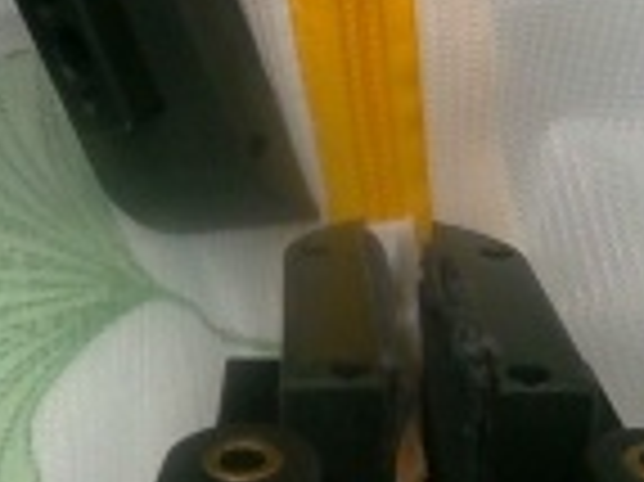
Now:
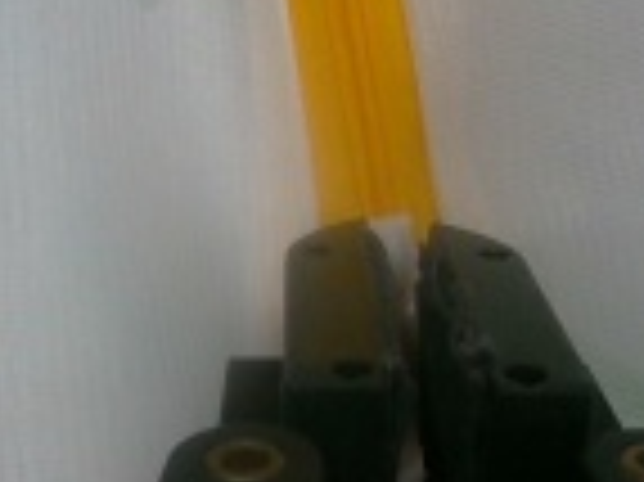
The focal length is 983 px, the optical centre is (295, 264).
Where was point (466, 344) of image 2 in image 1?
on the gripper
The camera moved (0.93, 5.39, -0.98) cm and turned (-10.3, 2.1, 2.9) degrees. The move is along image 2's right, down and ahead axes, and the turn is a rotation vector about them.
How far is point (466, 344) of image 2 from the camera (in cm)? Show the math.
In image 1: it moves with the camera, so can't triangulate
Depth by eye ≈ 8.1 cm
